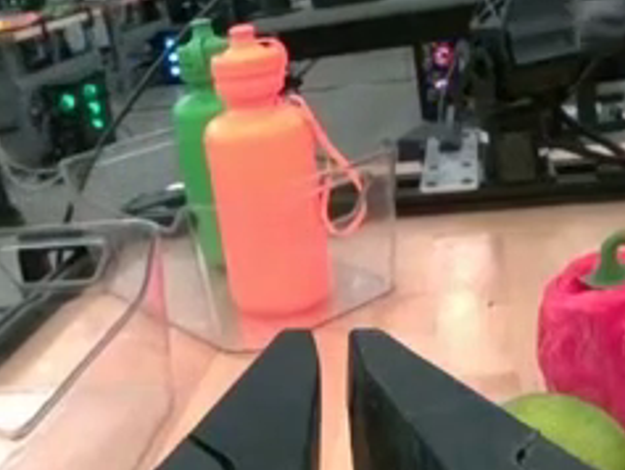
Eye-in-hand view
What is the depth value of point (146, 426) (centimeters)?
47 centimeters
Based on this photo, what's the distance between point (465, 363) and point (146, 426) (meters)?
0.19 meters
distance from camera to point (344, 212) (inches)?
24 inches
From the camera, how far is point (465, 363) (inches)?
20 inches
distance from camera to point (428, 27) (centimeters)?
114 centimeters
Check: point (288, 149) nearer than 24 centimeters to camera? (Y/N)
N
